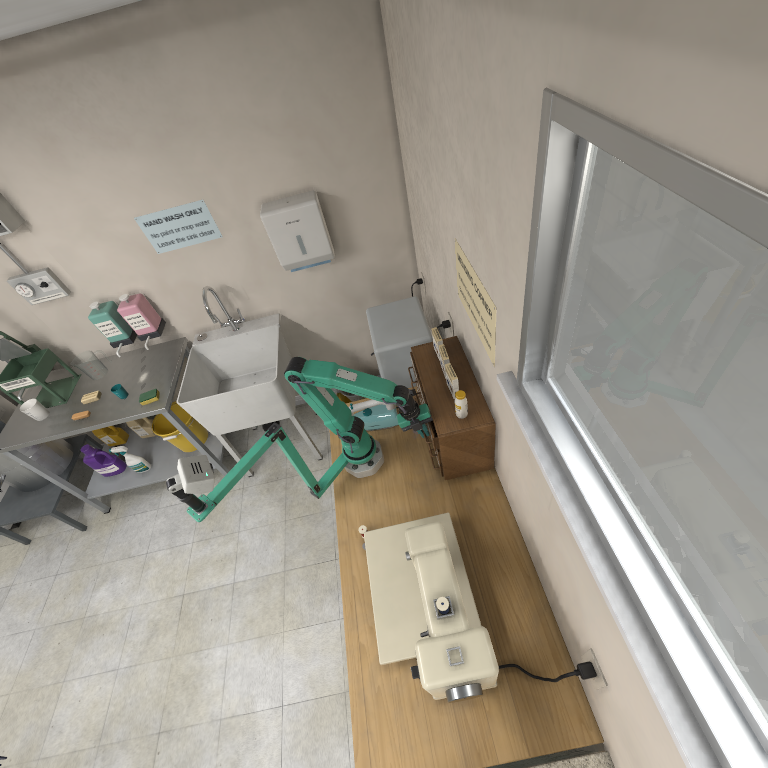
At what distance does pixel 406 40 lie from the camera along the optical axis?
4.122ft

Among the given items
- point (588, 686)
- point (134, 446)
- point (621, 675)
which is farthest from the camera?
point (134, 446)

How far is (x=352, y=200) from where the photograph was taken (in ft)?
6.768

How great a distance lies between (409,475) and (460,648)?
0.706 m

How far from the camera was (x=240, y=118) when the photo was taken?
173.6 cm

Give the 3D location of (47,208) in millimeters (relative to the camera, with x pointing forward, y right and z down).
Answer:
(1872, -1593, -831)

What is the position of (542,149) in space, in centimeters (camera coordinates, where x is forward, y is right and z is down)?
(57.1, 22.9, -33.8)

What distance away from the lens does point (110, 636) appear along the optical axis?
2.219 meters

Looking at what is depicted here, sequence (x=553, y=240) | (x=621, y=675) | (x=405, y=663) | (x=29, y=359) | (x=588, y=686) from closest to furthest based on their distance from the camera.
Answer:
(x=553, y=240), (x=621, y=675), (x=588, y=686), (x=405, y=663), (x=29, y=359)

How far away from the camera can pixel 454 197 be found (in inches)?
45.00

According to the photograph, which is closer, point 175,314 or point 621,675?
point 621,675

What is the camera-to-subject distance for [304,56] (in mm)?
1620

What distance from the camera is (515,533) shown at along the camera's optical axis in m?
1.352

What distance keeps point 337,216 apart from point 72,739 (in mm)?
2927

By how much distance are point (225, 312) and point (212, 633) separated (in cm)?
178.3

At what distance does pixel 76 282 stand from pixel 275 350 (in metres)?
1.102

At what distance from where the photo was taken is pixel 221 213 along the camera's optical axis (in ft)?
6.591

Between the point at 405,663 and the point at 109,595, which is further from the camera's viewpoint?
the point at 109,595

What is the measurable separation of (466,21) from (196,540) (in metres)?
2.780

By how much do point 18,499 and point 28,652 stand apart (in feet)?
3.069

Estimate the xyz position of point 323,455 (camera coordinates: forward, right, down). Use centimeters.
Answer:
(275.6, -42.2, 49.8)

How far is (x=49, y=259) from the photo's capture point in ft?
6.696
